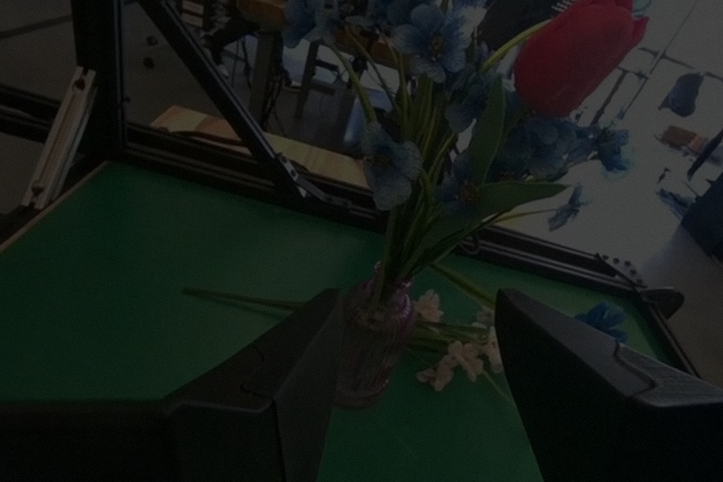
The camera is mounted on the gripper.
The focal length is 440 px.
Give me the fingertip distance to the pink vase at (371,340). 21.1 cm
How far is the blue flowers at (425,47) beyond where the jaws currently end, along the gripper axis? 11.3 cm
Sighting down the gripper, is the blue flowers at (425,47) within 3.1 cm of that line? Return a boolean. false
